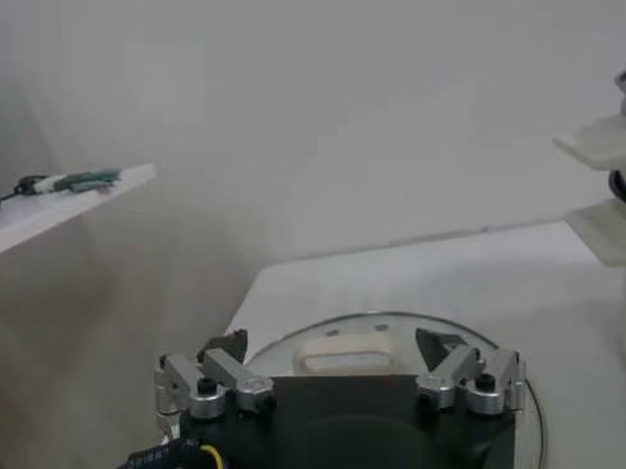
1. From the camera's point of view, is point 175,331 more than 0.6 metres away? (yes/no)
yes
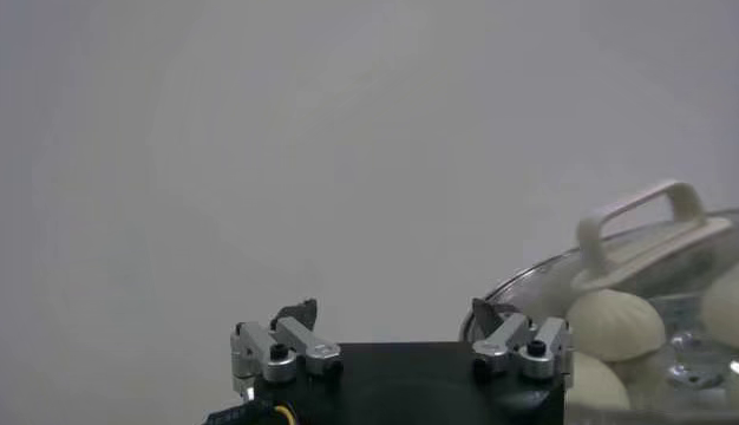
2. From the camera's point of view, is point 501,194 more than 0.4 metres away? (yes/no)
yes
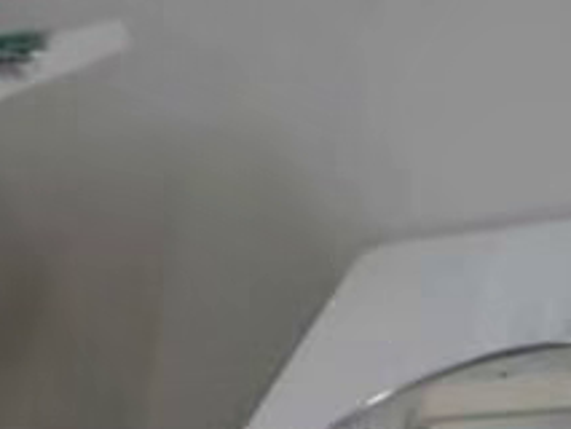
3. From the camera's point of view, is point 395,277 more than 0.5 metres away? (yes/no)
yes
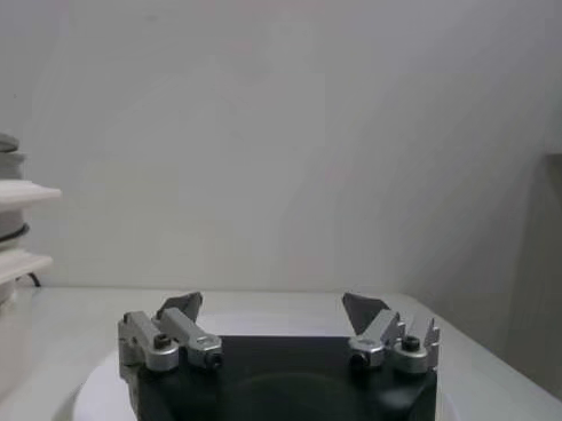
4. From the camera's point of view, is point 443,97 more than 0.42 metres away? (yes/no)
yes
